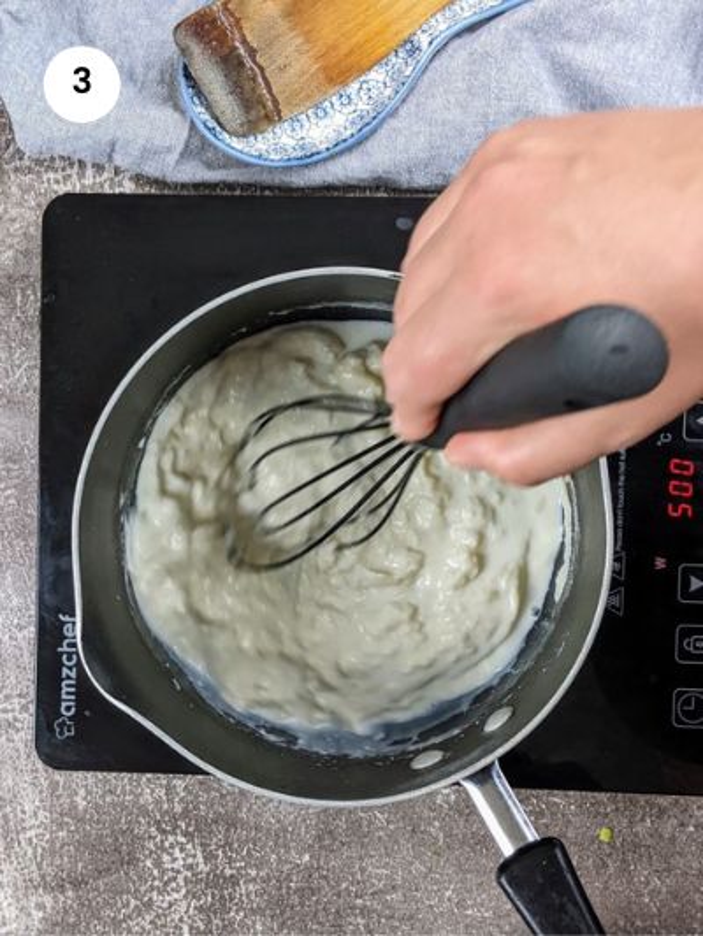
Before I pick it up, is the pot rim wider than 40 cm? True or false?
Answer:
false
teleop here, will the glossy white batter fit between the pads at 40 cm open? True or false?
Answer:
true
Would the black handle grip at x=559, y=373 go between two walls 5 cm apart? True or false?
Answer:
true
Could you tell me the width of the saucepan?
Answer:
20.9 cm
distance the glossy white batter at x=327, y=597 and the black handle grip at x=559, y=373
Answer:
25.3 cm
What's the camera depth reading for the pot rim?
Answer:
65.6 cm
